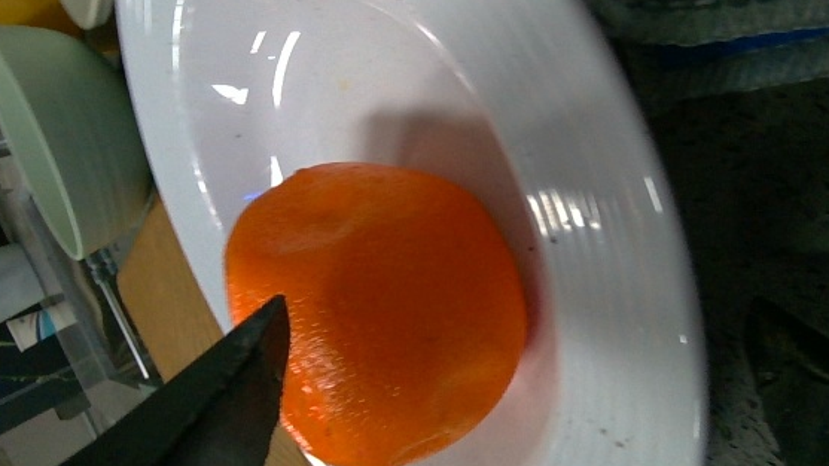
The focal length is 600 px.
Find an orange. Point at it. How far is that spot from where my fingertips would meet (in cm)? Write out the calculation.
Where the fingertips would meet: pixel (501, 310), depth ≈ 10.0 cm
Orange: pixel (392, 267), depth ≈ 11.6 cm
Forward = object depth − fingertip depth = 11.6 − 10.0 = 1.6 cm
Right of the fingertips ≈ -2.0 cm
Down from the fingertips ≈ -0.5 cm
Straight-line distance = √(forward² + right² + down²) = √(1.6² + (-2.0)² + (-0.5)²) = 2.6 cm
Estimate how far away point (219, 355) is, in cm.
8.1
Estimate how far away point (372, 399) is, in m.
0.113
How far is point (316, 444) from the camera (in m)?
0.119
